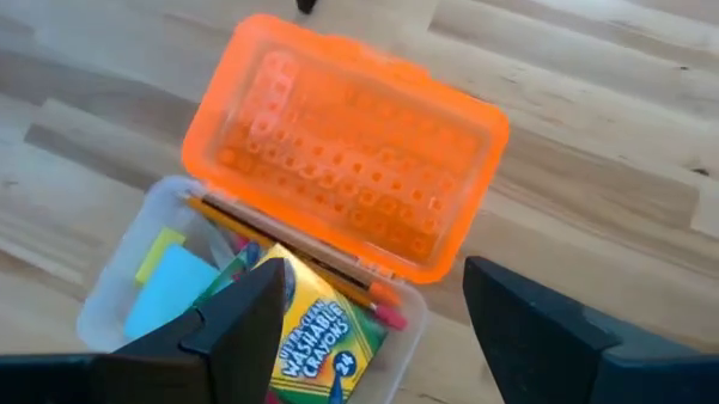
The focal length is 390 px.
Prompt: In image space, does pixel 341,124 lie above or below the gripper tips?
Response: Above

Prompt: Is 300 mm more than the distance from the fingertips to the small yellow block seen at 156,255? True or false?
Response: True

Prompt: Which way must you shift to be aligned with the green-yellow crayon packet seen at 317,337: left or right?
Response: Left

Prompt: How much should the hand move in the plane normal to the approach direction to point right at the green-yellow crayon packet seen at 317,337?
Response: 26 mm to the left; 108 mm down

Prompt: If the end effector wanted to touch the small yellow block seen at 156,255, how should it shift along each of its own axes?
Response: 153 mm to the left; 82 mm down; 167 mm forward

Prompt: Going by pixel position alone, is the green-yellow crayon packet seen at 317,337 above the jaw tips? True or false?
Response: False

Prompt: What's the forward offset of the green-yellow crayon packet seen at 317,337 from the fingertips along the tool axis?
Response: Roughly 105 mm

